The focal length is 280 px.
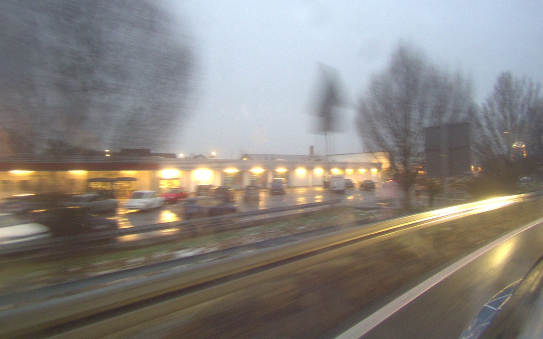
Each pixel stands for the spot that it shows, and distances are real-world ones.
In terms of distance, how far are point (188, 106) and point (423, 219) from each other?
1705cm

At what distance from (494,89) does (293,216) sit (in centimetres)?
1679

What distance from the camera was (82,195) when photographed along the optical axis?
15.3 ft

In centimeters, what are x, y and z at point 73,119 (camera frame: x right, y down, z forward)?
(-292, -68, 421)

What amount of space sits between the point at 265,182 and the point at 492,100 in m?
33.3

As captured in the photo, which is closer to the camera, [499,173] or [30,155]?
[30,155]

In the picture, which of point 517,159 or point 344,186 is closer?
point 517,159

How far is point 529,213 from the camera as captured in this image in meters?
10.0

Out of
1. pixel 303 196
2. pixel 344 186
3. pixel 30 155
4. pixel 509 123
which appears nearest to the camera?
pixel 30 155

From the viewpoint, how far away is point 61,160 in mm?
4385

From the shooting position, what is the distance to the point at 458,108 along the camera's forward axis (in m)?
11.1

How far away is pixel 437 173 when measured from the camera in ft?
32.4

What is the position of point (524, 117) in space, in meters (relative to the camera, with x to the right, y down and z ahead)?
(15.95, -2.91, 17.47)

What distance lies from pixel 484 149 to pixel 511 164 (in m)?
1.81

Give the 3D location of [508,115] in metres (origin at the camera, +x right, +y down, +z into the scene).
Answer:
(16.89, -3.42, 19.67)

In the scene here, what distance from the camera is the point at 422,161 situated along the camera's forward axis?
11.4 meters

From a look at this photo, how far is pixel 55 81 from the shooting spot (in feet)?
13.6

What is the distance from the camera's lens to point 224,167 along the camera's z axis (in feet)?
140

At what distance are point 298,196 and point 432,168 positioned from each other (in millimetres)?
21987

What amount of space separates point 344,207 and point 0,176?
2149 centimetres

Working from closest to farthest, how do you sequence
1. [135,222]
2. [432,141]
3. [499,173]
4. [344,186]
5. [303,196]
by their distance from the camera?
[432,141], [135,222], [499,173], [303,196], [344,186]

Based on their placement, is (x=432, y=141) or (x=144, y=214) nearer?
(x=432, y=141)

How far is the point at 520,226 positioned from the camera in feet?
24.1
